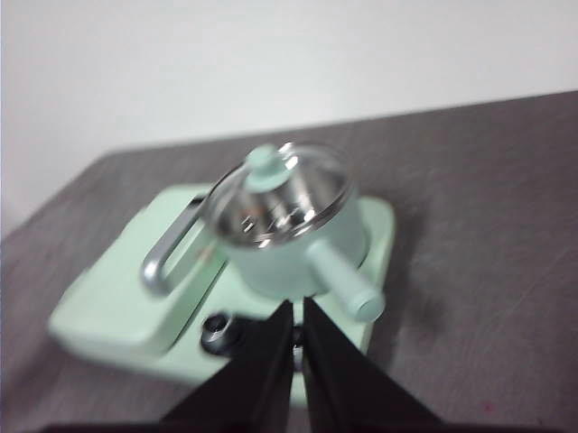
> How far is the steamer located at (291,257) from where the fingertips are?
Something like 24.3 centimeters.
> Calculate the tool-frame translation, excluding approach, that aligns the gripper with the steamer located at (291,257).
The gripper should go 0.5 centimeters to the left and 9.6 centimeters down.
